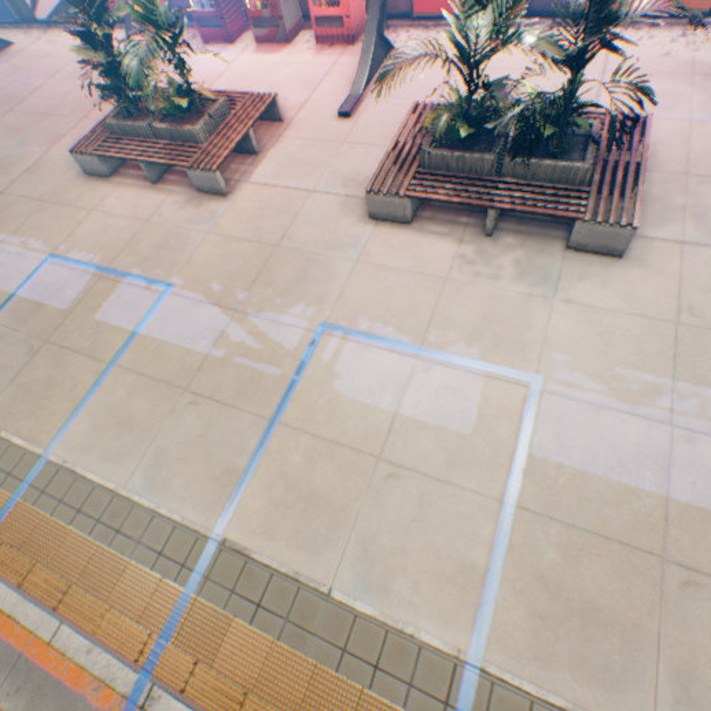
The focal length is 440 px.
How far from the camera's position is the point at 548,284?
645cm

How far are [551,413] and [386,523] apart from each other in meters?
2.39

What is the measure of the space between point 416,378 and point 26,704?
5.65m

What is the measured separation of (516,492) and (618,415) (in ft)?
5.14

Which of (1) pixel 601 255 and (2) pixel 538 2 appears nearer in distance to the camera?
(1) pixel 601 255

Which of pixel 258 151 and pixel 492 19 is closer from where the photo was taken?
pixel 492 19

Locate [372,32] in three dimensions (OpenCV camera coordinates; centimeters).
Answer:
(36, -711, 959)

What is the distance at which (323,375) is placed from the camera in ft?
20.2

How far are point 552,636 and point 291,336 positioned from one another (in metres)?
4.69

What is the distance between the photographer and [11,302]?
7.87m

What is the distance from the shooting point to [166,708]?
173 inches

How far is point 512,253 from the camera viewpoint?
6.85m

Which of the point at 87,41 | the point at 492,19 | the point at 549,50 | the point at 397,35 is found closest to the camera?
the point at 549,50

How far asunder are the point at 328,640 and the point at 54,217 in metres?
9.67

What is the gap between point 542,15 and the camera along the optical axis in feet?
33.5

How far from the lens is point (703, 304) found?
5954 millimetres

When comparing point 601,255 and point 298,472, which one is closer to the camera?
point 298,472

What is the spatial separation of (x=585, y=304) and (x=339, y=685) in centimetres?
548

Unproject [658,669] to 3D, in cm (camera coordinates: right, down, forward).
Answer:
(270, 281, 409)

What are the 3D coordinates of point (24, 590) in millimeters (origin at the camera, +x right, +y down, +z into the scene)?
(-3997, 2833, 5162)

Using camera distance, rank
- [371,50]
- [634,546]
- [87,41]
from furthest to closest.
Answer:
1. [371,50]
2. [87,41]
3. [634,546]

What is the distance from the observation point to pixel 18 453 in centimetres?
618

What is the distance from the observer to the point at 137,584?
503cm
